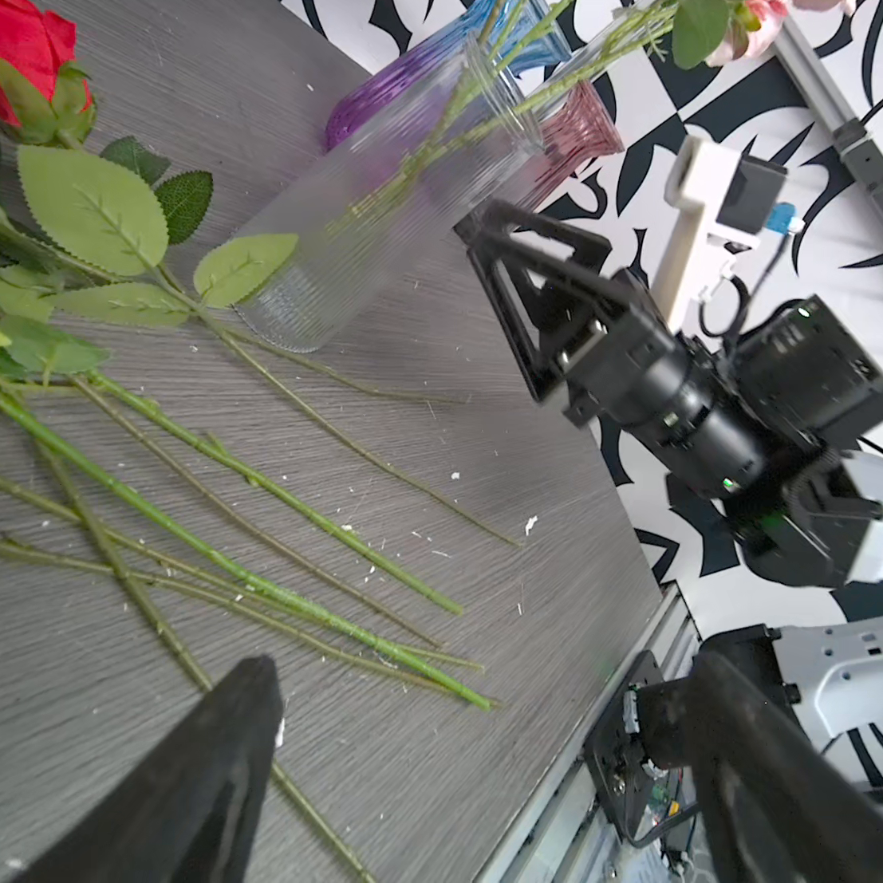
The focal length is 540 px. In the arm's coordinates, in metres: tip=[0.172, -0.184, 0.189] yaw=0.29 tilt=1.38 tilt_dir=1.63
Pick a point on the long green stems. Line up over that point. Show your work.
Long green stems: at (219, 559)
Spot straight below the gripper: (33, 834)
Offset right in the image ≈ 0.021 m
Offset up in the image ≈ 0.093 m
Image right, in the arm's axes = (cos(yaw), sin(yaw)) = (cos(0.29), sin(0.29)) = (0.958, 0.286)
Image up, in the arm's axes = (-sin(yaw), cos(yaw)) = (-0.286, 0.958)
Move = offset right · image right + offset up · image up = 0.021 · (0.958, 0.286) + 0.093 · (-0.286, 0.958) = (-0.006, 0.095) m
Goal = tip + move = (0.172, -0.184) + (-0.006, 0.095) = (0.166, -0.089) m
Distance to move = √((-0.006)² + 0.095²) = 0.095 m
Lined up to begin with (within 0.02 m)? 0.095 ≥ 0.02, so no
